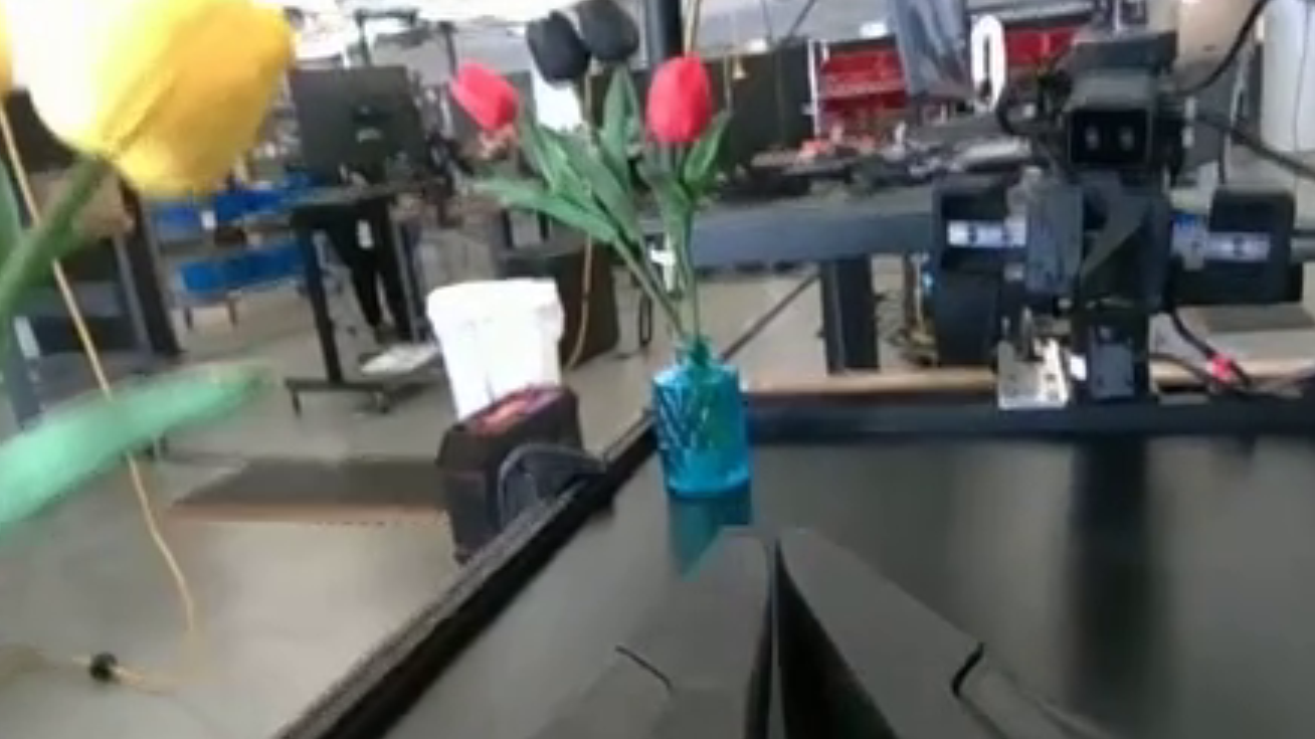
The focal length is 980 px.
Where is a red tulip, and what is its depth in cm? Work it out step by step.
Pixel: (680, 88)
Opposite edges: (680, 58), (680, 143)
Size in the image = 143 - 58 = 85 px
True size ~ 4.3 cm
Depth = focal length * true size / size in the image = 980 * 4.3 / 85 = 49.6 cm
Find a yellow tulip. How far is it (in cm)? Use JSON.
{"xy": [164, 113], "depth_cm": 18.3}
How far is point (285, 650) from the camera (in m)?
2.29
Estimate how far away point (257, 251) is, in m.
5.71
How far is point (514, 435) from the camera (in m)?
2.48
